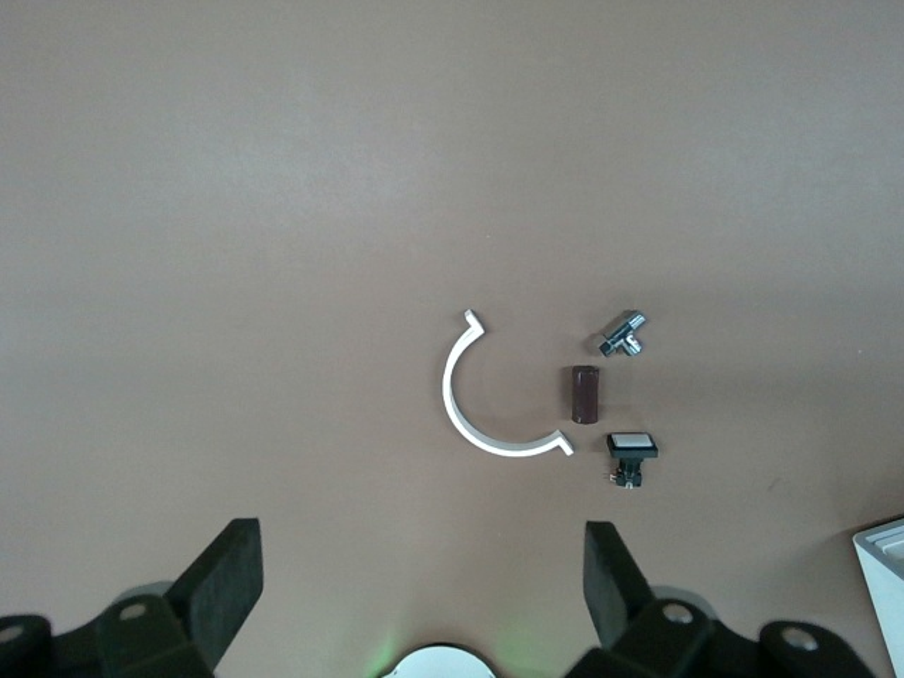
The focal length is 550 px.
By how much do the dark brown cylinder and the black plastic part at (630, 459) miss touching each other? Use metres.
0.03
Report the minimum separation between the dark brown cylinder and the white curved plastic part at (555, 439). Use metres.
0.02
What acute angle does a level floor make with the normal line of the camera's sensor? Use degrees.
77
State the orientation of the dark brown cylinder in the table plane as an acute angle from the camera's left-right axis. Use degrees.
88
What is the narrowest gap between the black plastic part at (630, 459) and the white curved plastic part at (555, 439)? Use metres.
0.04
